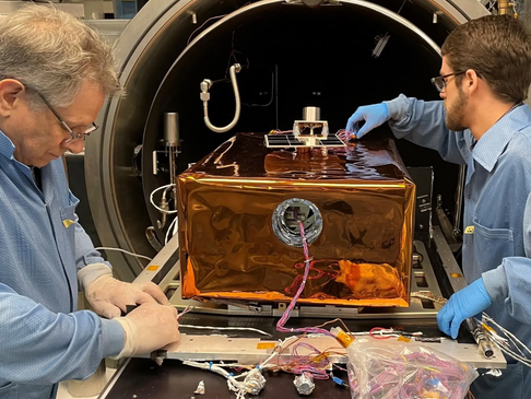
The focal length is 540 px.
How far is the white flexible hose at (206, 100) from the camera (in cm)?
158.4
